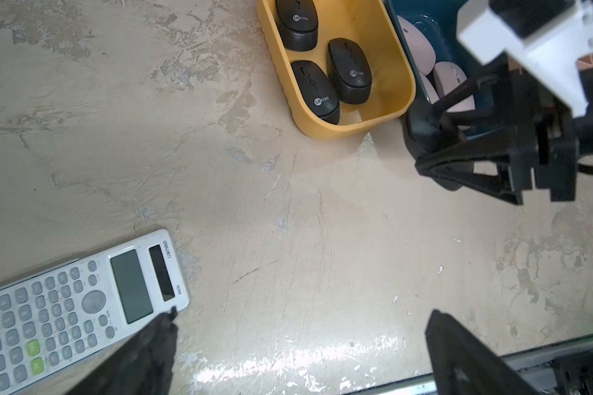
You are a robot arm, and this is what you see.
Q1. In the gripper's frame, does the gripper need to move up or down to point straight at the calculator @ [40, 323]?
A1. Down.

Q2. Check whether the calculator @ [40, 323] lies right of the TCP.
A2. No.

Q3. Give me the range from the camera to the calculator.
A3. 8.8 in.

